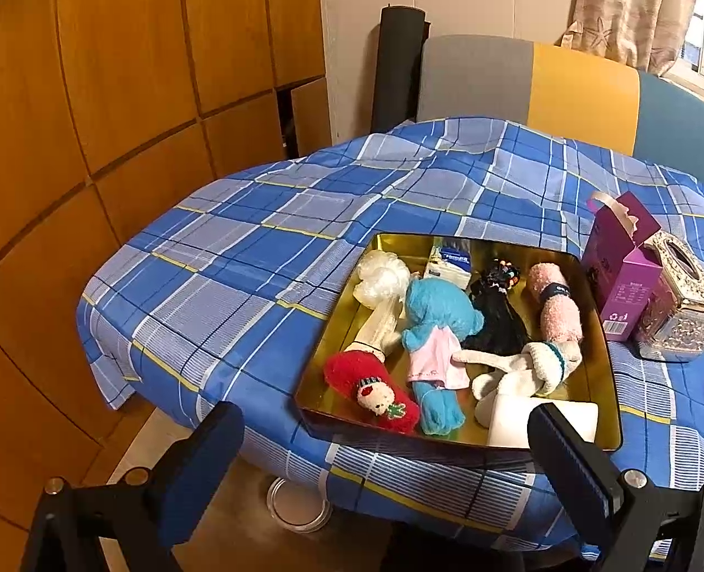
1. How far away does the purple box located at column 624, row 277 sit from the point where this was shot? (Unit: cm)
27.2 cm
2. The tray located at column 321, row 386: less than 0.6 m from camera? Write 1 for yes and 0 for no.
1
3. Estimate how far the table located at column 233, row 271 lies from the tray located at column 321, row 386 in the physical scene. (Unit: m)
0.278 m
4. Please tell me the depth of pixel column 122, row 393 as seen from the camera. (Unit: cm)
66.4 cm
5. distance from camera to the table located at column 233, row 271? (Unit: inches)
20.2 in
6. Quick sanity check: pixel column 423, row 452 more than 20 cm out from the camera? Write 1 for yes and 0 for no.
1
